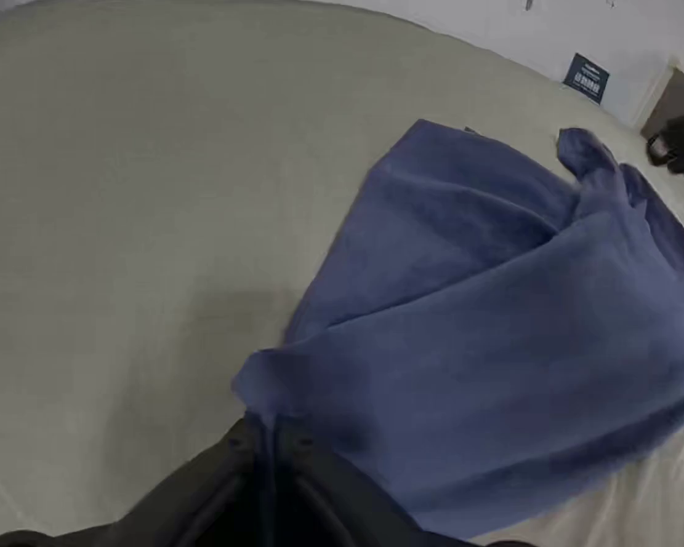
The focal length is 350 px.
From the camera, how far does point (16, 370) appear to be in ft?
0.327

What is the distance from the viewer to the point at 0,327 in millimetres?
105

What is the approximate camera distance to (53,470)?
0.282 ft

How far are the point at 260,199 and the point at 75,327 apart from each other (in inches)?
4.71

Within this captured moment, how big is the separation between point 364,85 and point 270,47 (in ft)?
0.449

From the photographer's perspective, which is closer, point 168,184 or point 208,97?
point 168,184

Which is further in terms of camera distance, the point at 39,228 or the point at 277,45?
the point at 277,45

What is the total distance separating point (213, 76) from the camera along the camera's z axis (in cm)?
27.9

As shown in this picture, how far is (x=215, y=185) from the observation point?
0.189 meters

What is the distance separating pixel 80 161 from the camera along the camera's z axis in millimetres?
176

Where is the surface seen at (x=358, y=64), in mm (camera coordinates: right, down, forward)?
(29, -252, 377)

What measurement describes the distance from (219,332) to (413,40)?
66.7 centimetres

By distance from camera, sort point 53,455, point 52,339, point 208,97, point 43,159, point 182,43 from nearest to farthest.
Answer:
point 53,455
point 52,339
point 43,159
point 208,97
point 182,43

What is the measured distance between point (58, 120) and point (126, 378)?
9.10 inches

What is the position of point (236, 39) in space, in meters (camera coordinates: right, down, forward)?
(-0.120, -0.300, 0.365)

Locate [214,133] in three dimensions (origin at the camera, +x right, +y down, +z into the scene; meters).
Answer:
(-0.086, -0.100, 0.221)

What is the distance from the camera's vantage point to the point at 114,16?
405 millimetres

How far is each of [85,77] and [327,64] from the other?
263mm

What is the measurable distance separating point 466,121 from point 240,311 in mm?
320

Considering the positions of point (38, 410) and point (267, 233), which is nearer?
point (38, 410)

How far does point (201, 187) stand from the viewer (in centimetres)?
18.6

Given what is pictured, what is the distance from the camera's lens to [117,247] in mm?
149

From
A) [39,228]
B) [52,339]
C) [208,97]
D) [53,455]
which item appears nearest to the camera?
[53,455]
